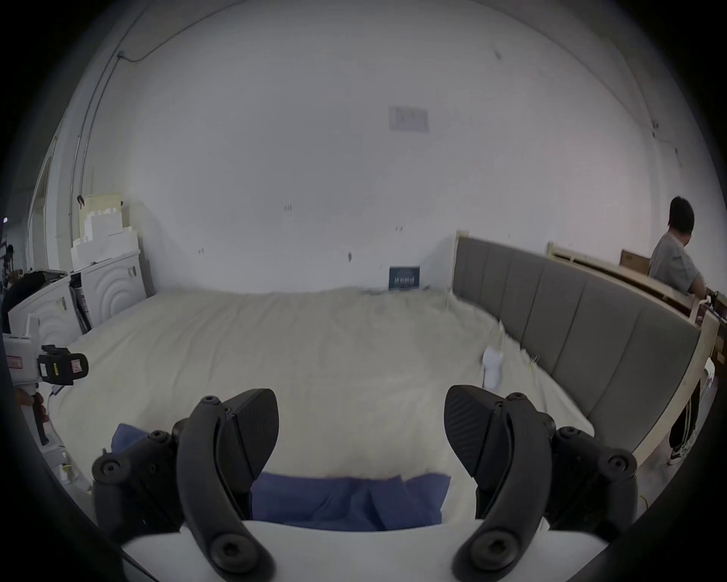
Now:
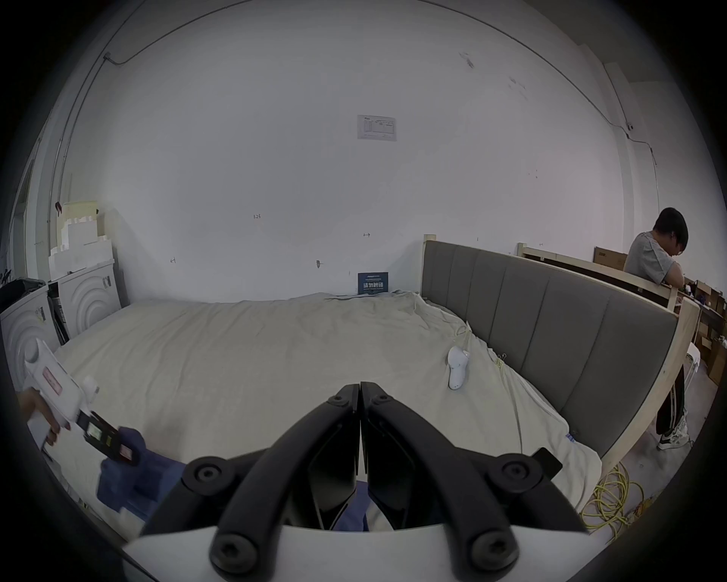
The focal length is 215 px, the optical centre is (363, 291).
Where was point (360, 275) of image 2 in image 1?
[392, 270]
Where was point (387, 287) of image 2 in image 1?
[418, 283]
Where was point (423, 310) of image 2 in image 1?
[456, 308]
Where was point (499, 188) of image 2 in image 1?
[530, 185]
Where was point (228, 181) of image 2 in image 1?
[258, 173]
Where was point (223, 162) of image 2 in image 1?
[252, 154]
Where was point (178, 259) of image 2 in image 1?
[207, 250]
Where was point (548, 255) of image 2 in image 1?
[578, 256]
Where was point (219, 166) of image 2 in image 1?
[248, 158]
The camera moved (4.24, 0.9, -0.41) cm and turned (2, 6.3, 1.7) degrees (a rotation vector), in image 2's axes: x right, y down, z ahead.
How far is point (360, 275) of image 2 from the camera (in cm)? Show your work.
In image 1: (392, 270)
Lens distortion: small
Without the rotation = (392, 270) rotated by (-2, -6.3, -1.7) degrees = (368, 277)
Shift in x = 368 - 360 = 8 px, too small to triangulate
Depth by eye ~ 123.8 cm
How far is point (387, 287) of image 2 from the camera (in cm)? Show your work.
In image 1: (418, 283)
Lens distortion: small
Without the rotation = (418, 283) rotated by (-2, -6.3, -1.7) degrees = (393, 289)
Shift in x = 393 - 387 = 6 px, too small to triangulate
Depth by eye ~ 128.0 cm
